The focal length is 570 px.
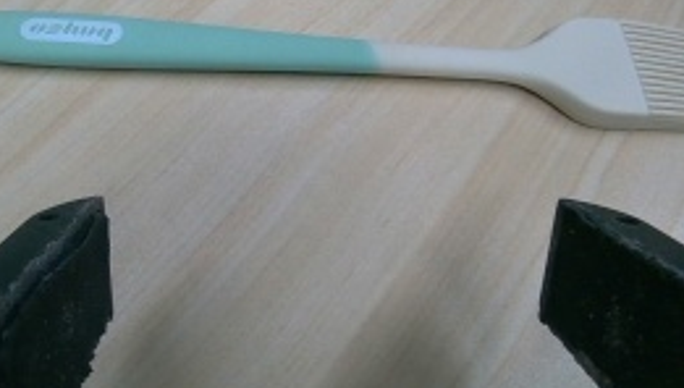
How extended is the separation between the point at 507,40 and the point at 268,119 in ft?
0.236

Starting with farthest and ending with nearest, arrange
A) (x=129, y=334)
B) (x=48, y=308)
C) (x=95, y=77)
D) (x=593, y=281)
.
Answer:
(x=95, y=77)
(x=129, y=334)
(x=593, y=281)
(x=48, y=308)

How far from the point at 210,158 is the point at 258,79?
1.01 inches

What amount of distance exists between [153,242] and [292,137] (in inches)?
1.63

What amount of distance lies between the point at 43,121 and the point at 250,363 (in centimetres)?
7.5

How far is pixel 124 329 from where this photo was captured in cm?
11.2

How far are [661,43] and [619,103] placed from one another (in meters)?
0.027

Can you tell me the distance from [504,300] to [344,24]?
0.270ft

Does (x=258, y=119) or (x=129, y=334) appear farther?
(x=258, y=119)

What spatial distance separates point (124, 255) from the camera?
0.388 ft

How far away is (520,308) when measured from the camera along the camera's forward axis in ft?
0.422

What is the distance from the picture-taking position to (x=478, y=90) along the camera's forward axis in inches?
6.04

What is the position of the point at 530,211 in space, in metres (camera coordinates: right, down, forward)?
(0.044, 0.004, 0.140)

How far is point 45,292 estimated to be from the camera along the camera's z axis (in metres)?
0.068

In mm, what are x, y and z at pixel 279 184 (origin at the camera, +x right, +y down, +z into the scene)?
(-15, -2, 132)

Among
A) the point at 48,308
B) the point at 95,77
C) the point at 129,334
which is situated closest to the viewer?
the point at 48,308

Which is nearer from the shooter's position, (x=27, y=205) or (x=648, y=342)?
(x=648, y=342)

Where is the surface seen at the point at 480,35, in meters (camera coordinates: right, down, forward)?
(0.038, -0.044, 0.163)

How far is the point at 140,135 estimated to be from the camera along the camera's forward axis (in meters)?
0.131

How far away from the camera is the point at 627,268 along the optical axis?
81mm

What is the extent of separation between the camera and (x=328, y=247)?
0.417 ft

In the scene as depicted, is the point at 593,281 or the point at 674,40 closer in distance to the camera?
the point at 593,281

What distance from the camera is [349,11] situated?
0.521 ft
